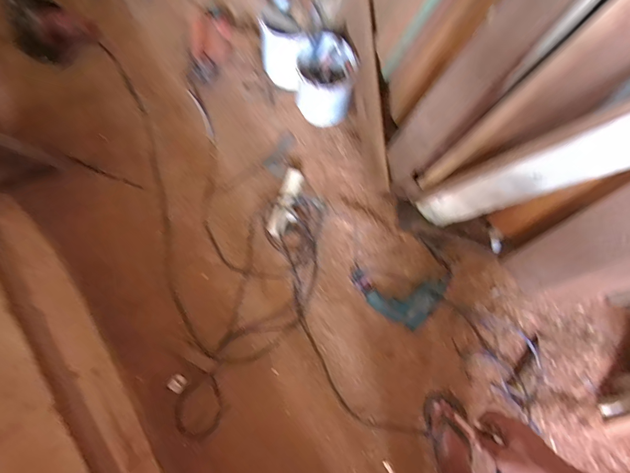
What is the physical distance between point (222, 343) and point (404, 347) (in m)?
0.543

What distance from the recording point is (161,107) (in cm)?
126.4

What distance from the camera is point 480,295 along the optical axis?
1151 mm

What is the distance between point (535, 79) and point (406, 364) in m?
0.805

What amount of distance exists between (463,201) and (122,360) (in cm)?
107.9

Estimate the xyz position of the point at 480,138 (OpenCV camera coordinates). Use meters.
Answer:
(0.442, -0.262, 0.984)

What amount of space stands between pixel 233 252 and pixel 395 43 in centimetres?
78.8

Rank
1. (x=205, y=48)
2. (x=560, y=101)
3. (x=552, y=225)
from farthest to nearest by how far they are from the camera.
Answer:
(x=205, y=48), (x=552, y=225), (x=560, y=101)

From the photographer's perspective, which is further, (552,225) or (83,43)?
(83,43)

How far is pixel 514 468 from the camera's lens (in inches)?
20.11

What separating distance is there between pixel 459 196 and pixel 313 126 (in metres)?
0.517

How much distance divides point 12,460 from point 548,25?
1.318 metres

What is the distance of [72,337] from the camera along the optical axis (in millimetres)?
981

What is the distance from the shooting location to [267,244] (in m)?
1.170

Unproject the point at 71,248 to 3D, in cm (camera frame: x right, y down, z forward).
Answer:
(-73.1, 3.7, 110.6)

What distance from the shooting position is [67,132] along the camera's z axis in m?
1.224

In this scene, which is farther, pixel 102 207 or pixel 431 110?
pixel 102 207

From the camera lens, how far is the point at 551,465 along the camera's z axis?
0.489m

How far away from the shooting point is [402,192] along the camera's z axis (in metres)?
1.175

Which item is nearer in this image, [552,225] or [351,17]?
[552,225]

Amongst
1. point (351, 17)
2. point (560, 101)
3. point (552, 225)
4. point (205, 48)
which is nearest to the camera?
point (560, 101)

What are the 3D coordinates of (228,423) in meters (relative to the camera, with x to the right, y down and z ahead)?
(-0.251, 0.541, 1.068)

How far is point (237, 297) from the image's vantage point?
3.749 ft
